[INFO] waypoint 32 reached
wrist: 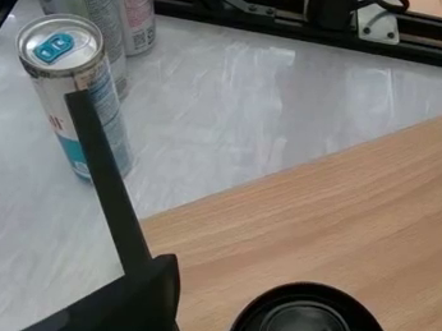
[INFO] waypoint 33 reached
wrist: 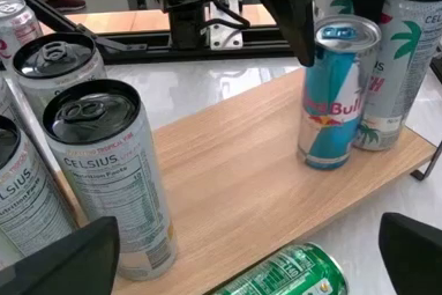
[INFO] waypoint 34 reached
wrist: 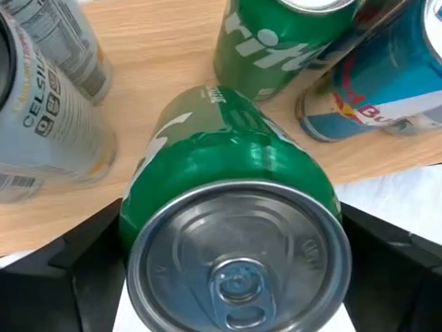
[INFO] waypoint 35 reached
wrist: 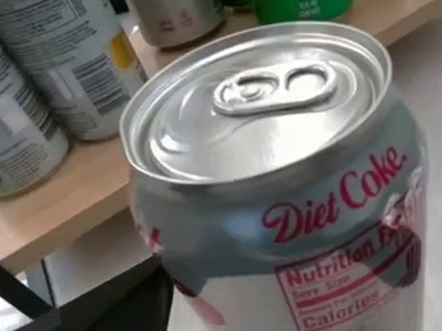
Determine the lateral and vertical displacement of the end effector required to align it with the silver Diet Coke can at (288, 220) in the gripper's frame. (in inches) left: 0.3 inches, then up: 1.0 inches
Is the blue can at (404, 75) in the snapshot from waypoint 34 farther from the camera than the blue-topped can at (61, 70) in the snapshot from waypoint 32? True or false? false
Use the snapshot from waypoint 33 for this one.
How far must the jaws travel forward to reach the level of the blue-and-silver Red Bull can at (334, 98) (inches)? 8.0 inches
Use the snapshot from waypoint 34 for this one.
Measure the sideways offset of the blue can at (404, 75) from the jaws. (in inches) right: 3.5 inches
